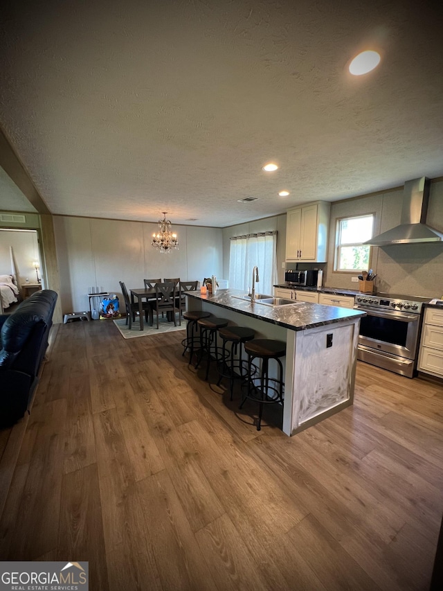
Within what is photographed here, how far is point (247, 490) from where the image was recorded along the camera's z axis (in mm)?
1477

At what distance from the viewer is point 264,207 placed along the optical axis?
471cm

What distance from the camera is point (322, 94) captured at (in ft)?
4.89

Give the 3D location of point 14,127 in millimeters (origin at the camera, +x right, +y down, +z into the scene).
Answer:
(-1653, -1346, 1846)

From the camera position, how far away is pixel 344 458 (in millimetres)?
1716

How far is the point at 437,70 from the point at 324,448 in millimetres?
2550

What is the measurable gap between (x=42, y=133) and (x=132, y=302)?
379cm

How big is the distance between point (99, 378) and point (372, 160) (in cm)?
405

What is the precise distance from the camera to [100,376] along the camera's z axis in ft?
9.73

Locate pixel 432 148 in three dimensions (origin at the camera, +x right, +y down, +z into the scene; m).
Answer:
(2.03, -1.41, 2.21)

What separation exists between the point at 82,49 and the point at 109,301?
17.6 feet

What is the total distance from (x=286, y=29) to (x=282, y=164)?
5.25ft

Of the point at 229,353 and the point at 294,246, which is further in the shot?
the point at 294,246

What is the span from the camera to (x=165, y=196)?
12.6ft

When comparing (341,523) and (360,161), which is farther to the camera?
(360,161)

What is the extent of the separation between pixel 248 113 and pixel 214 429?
2.54m

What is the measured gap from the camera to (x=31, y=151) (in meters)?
2.26

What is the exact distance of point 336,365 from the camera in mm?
2143

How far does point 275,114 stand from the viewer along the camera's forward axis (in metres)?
1.71

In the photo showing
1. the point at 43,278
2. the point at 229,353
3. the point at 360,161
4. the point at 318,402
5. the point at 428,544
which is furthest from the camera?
the point at 43,278

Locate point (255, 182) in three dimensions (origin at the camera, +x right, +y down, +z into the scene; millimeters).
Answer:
(476, -1566, 3203)

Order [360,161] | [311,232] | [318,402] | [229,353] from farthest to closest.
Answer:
[311,232] > [229,353] > [360,161] > [318,402]

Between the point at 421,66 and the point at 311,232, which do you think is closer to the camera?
the point at 421,66
